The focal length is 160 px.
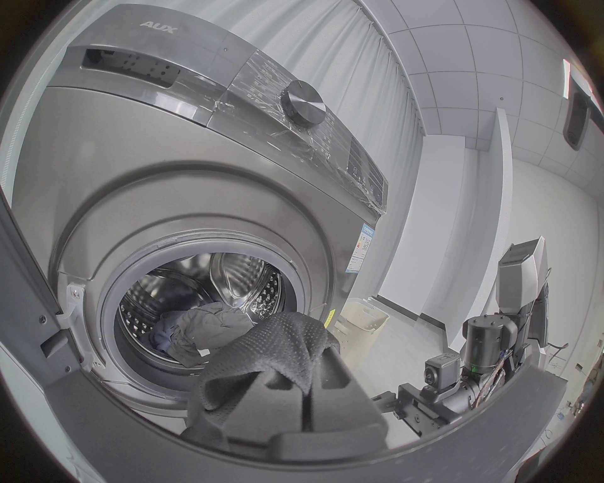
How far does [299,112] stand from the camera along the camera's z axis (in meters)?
0.144

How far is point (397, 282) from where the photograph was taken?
6.900ft

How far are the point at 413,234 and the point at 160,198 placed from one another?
2569 millimetres

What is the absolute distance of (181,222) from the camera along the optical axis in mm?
138

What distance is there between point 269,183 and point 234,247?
0.270 feet

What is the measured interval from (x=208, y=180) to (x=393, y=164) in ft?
6.129

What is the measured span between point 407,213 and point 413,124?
1.251 meters

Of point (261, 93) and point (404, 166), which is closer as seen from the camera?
point (261, 93)

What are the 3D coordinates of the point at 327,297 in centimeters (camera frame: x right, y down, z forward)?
(5.4, 11.7, 32.6)

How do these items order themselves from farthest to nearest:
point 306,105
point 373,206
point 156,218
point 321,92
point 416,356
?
point 416,356, point 321,92, point 373,206, point 306,105, point 156,218

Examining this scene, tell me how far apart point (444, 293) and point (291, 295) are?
8.380 ft

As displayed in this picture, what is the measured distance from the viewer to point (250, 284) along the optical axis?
22.39 inches

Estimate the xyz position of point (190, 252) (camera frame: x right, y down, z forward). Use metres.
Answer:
(-0.112, 0.011, 0.145)

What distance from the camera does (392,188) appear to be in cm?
160.1

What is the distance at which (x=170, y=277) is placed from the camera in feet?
1.228

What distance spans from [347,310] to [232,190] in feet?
3.278

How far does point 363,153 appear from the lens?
0.264 meters

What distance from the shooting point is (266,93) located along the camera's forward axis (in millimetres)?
130

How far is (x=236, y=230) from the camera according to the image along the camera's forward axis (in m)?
0.177

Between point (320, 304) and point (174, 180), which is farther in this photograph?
point (320, 304)

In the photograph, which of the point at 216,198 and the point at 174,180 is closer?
the point at 174,180

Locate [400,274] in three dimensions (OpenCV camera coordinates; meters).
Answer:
(1.414, 0.480, 2.091)

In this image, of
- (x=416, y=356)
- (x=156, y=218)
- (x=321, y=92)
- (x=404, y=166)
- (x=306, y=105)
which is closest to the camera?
(x=156, y=218)
